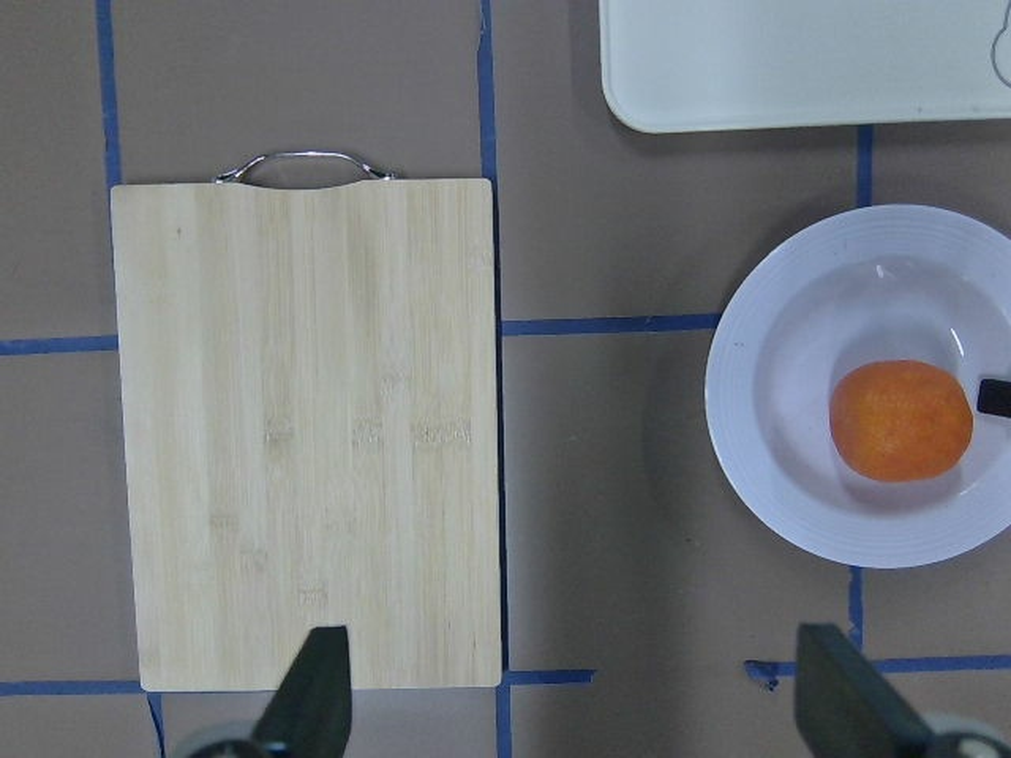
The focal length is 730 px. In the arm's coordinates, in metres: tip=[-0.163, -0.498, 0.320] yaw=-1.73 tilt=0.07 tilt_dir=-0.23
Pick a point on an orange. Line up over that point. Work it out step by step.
Orange: at (901, 414)
Spot straight below the gripper: (530, 446)
Offset right in the image ≈ 0.208 m
Offset up in the image ≈ 0.024 m
Image right, in the arm's axes = (cos(yaw), sin(yaw)) = (cos(-1.73), sin(-1.73)) = (-0.159, -0.987)
Image up, in the arm's axes = (-sin(yaw), cos(yaw)) = (0.987, -0.159)
Move = offset right × image right + offset up × image up = 0.208 × (-0.159, -0.987) + 0.024 × (0.987, -0.159) = (-0.009, -0.209) m
Goal = tip + move = (-0.163, -0.498) + (-0.009, -0.209) = (-0.172, -0.707) m
Distance to move = √((-0.009)² + (-0.209)²) = 0.209 m
Lined up before moving (within 0.02 m)? 0.209 ≥ 0.02, so no
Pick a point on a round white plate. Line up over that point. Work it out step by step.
Round white plate: at (882, 283)
Spot straight below the gripper: (530, 446)
Offset right in the image ≈ 0.220 m
Offset up in the image ≈ 0.102 m
Image right, in the arm's axes = (cos(yaw), sin(yaw)) = (cos(-1.73), sin(-1.73)) = (-0.159, -0.987)
Image up, in the arm's axes = (-sin(yaw), cos(yaw)) = (0.987, -0.159)
Move = offset right × image right + offset up × image up = 0.220 × (-0.159, -0.987) + 0.102 × (0.987, -0.159) = (0.066, -0.233) m
Goal = tip + move = (-0.163, -0.498) + (0.066, -0.233) = (-0.097, -0.731) m
Distance to move = √(0.066² + (-0.233)²) = 0.242 m
Lined up before moving (within 0.02 m)? 0.242 ≥ 0.02, so no
